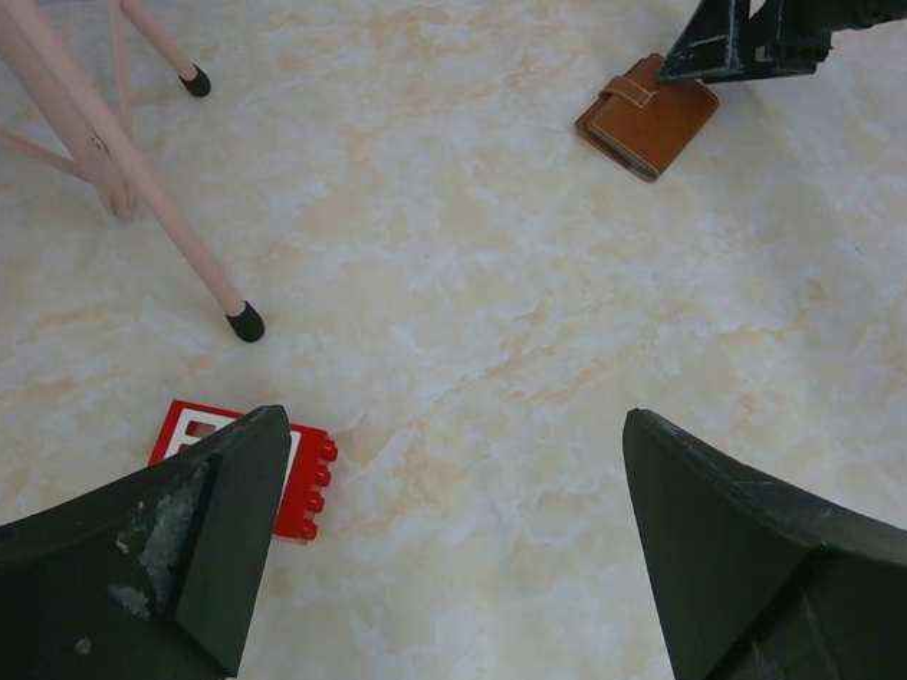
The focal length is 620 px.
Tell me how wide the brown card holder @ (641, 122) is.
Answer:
Roughly 0.081 m.
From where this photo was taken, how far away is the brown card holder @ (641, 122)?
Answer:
The brown card holder @ (641, 122) sits about 0.495 m away.
